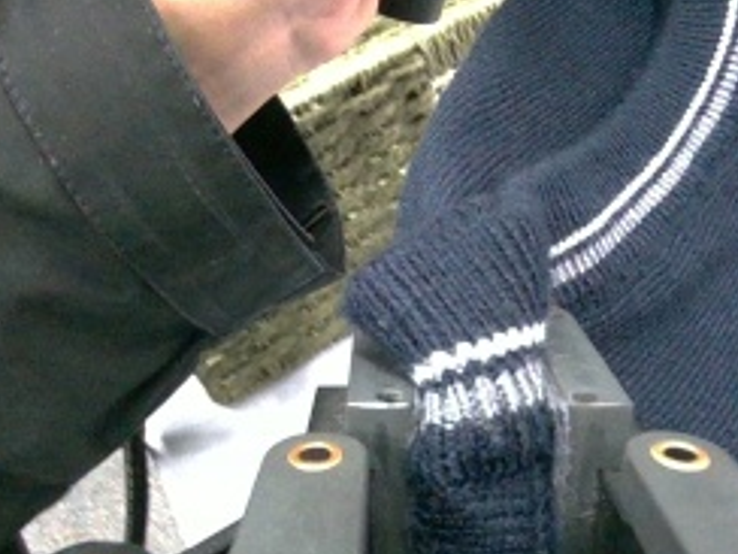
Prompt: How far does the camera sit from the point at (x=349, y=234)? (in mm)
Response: 299

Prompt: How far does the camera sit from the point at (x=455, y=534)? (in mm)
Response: 77

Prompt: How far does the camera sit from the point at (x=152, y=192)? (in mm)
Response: 149

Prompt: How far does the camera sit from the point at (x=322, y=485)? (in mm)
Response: 65

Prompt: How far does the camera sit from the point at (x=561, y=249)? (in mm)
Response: 100

